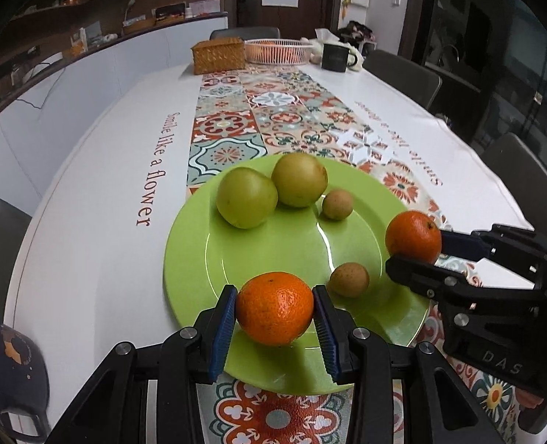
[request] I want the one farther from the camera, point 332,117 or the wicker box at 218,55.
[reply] That's the wicker box at 218,55.
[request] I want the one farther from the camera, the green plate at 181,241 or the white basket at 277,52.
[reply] That's the white basket.
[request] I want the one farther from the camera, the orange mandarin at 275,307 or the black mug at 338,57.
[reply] That's the black mug.
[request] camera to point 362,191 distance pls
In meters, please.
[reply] Somewhere near 0.209 m.
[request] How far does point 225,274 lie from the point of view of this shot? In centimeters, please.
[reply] It's about 16.2 cm away.
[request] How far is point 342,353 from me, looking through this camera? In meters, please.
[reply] The camera is 0.064 m from point 342,353.
